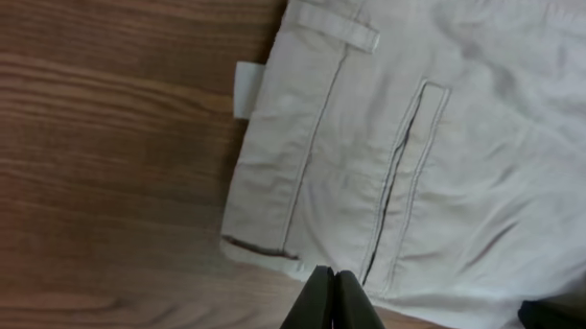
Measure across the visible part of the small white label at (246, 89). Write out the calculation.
Actual span ~ 3.7 cm
Edge pixels: (243, 118), (250, 62)
Span in the image = sqrt((250 - 243)**2 + (118 - 62)**2) = 56 px
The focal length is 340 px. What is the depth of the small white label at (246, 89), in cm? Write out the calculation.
Distance from the camera = focal length * actual span / span in the image = 340 * 3.7 / 56 = 22.5 cm
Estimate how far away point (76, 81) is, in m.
0.209
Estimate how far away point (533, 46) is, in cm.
22.3
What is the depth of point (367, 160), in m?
0.211
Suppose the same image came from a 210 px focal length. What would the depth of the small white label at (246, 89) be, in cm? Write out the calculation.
Distance from the camera = focal length * actual span / span in the image = 210 * 3.7 / 56 = 13.9 cm
